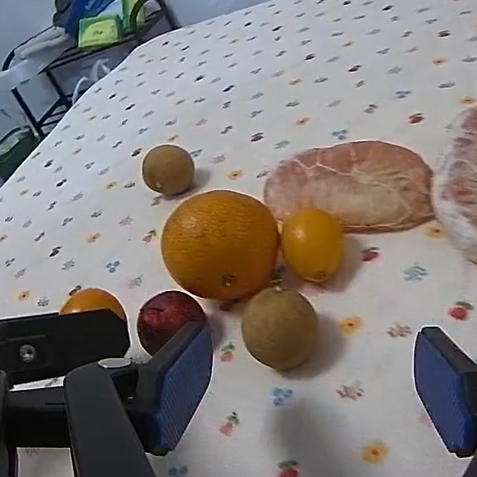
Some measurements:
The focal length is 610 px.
Operator: Which is horizontally closer to the right edge of the image, the brown-green round fruit @ 280,324 or the dark red fruit @ 163,314?
(a) the brown-green round fruit
(b) the dark red fruit
Robot: a
Operator: To guard the dark red fruit @ 163,314 against a sideways collision with the brown-green round fruit @ 280,324, on which side of the dark red fruit @ 163,314 should a bumper go, right or left?
(a) left
(b) right
Robot: b
